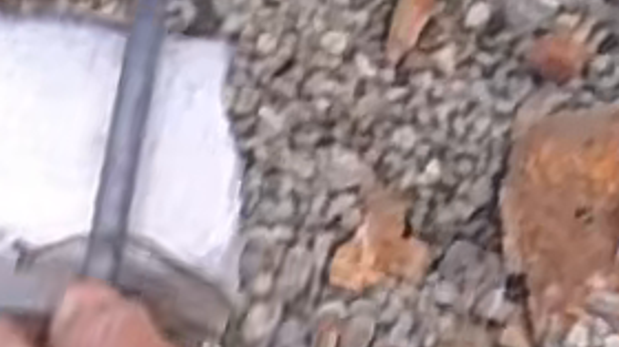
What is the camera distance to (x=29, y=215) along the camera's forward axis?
0.394m

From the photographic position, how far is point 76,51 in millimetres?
408

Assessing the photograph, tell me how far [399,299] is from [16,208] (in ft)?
0.754

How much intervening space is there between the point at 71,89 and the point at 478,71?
10.33 inches

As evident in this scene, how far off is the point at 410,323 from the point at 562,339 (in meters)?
0.064

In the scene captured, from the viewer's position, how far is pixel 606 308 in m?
0.589

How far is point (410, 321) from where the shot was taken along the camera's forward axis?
581mm

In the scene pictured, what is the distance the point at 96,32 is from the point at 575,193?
26.3 cm

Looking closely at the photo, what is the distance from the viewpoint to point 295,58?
61.9 cm

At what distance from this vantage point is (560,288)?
23.20 inches

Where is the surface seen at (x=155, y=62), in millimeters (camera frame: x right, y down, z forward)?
(-44, -32, 403)

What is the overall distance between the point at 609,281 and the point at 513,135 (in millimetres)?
76

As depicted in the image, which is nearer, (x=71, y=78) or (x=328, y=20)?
(x=71, y=78)

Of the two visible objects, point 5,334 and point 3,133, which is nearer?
point 5,334

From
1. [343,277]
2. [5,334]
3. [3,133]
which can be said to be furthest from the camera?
[343,277]

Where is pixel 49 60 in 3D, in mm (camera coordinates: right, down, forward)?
(-76, -33, 406)

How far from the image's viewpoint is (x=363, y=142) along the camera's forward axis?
607 millimetres

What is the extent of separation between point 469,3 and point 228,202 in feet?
0.875

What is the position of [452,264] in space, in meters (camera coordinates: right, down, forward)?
(0.060, 0.038, 0.592)

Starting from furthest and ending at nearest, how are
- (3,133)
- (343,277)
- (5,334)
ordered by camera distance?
(343,277) → (3,133) → (5,334)

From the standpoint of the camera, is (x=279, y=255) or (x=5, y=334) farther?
(x=279, y=255)

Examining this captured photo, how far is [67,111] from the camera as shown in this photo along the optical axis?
1.322 feet

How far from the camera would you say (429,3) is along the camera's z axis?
0.628 m
